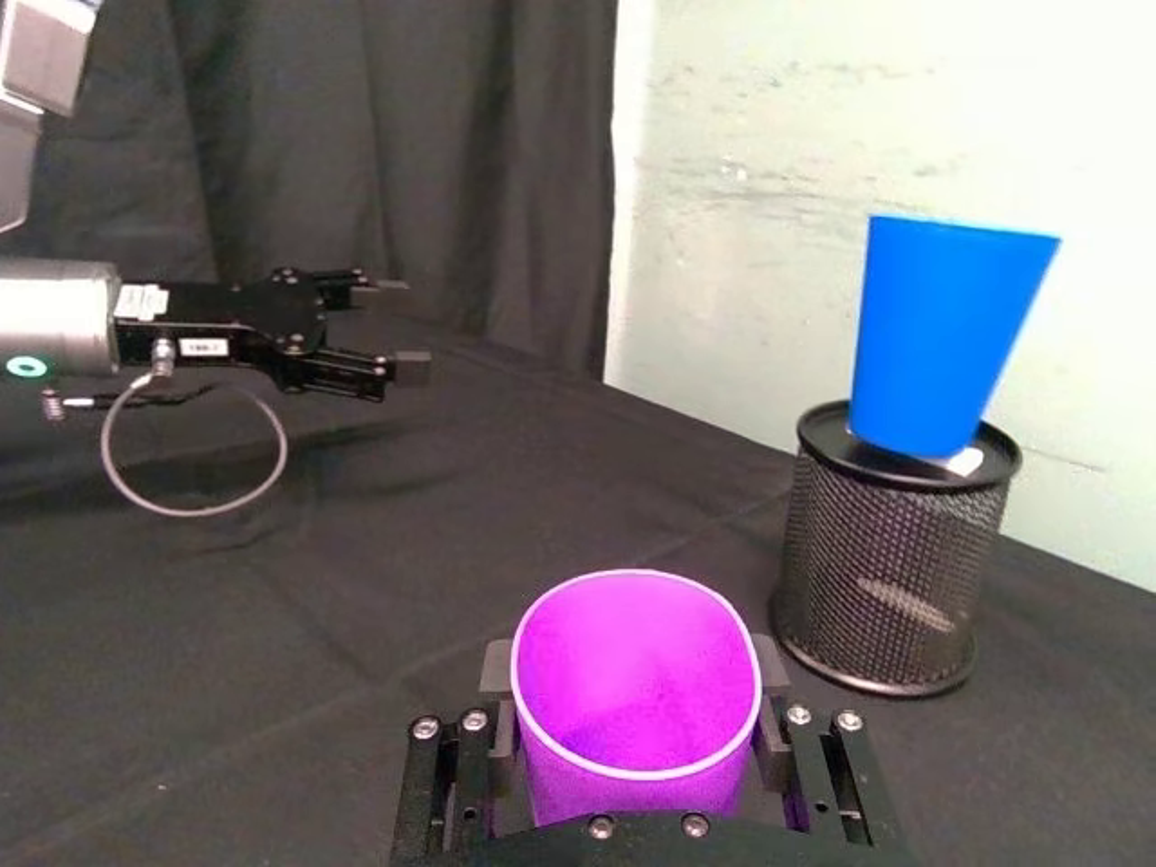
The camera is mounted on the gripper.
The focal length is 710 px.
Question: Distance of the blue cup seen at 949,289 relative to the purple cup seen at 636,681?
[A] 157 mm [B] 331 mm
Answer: A

